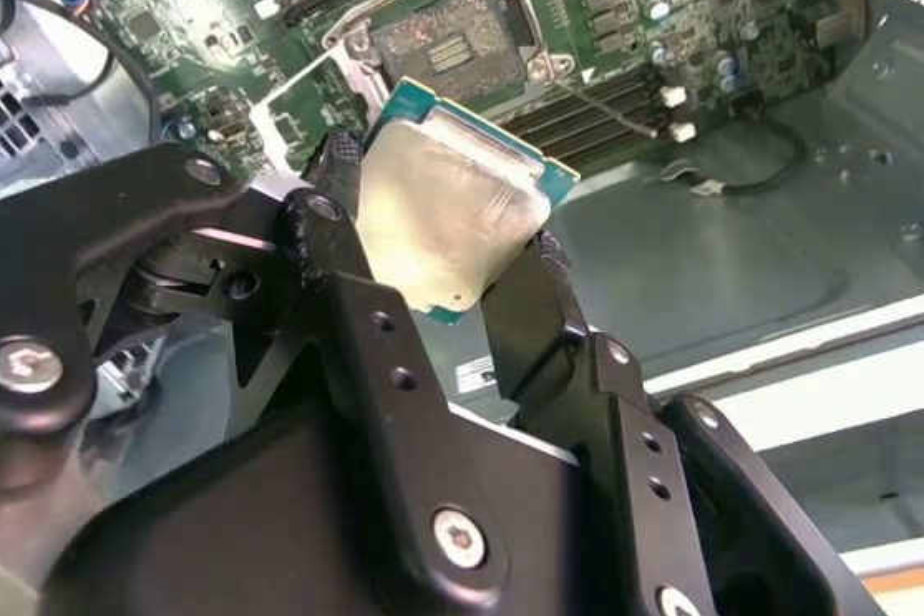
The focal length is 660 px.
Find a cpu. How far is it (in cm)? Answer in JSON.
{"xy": [448, 210], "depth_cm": 14.4}
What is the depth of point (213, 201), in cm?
10.0
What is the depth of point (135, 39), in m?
0.305
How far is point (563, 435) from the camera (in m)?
0.104
